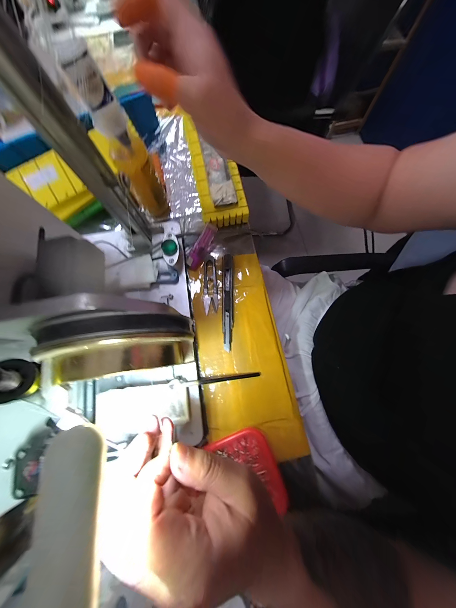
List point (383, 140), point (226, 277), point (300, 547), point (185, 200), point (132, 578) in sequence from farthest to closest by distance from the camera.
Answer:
point (383, 140) → point (185, 200) → point (226, 277) → point (300, 547) → point (132, 578)

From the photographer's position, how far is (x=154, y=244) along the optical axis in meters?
0.351

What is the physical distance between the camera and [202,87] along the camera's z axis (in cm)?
17.9

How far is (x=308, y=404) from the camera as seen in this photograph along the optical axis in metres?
0.351

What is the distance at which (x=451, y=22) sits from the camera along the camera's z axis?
89.4cm

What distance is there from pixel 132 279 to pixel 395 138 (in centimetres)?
188.9

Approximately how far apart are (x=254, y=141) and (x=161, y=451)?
1.183 ft

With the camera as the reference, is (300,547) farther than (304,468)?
No

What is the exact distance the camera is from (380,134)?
4.333 ft

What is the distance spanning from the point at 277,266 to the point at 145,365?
1.354ft

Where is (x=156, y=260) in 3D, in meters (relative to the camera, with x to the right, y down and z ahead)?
(-0.117, -0.072, 0.338)

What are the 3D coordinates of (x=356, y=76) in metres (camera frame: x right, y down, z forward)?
(0.687, -1.219, 1.105)

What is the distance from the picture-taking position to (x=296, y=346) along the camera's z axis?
1.261 feet

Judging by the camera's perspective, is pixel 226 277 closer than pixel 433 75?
Yes

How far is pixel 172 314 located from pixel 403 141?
76.64 inches

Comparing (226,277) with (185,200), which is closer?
(226,277)

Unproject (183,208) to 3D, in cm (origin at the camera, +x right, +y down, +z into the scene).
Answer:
(-8.6, -18.5, 40.0)

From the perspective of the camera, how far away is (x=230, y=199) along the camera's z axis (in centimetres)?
35.5

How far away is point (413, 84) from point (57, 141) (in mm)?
1797

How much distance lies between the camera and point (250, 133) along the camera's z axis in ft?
0.714

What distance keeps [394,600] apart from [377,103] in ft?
6.208

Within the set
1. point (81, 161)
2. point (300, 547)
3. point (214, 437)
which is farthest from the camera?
point (214, 437)

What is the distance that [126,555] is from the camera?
4.65 inches
